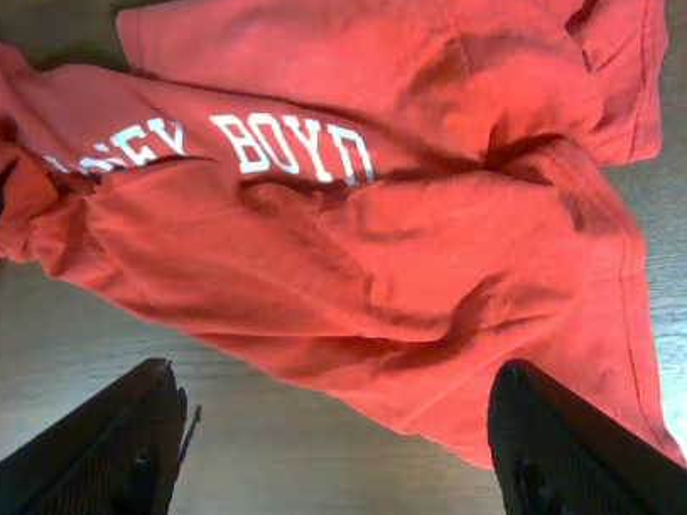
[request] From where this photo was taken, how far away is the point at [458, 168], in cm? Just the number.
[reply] 31.0
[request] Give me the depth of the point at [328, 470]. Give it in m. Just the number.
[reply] 0.388
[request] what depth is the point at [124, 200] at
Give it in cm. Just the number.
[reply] 34.1
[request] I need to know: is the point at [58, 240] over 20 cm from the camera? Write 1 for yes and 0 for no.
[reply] 1
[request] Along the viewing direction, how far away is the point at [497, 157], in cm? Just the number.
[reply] 30.9
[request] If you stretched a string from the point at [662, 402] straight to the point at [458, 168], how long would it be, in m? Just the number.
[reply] 0.195
